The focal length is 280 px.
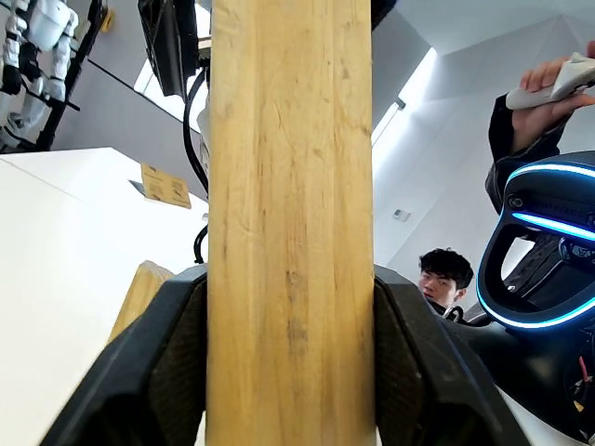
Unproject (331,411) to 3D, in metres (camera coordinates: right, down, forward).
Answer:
(0.008, 0.040, 0.068)

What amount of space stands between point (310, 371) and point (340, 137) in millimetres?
62

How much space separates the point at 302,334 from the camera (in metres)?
0.068

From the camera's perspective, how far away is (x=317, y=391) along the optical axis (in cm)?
6.8

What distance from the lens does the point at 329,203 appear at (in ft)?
0.246

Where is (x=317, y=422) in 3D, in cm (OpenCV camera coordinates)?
(0.5, 4.3, 6.8)

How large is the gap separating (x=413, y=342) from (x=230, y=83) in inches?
3.18

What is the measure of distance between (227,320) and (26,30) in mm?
2198

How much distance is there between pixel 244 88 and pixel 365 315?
6.9cm

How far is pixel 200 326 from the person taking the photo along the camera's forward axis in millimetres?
74

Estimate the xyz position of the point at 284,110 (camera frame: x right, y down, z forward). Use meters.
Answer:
(-0.004, -0.036, 0.077)

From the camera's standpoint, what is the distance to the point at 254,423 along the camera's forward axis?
6.7cm

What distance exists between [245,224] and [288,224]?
0.036 feet

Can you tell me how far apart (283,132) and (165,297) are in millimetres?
53

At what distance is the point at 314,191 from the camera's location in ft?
0.246

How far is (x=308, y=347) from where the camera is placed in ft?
0.223

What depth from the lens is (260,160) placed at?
7.5cm

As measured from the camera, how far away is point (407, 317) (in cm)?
6.7
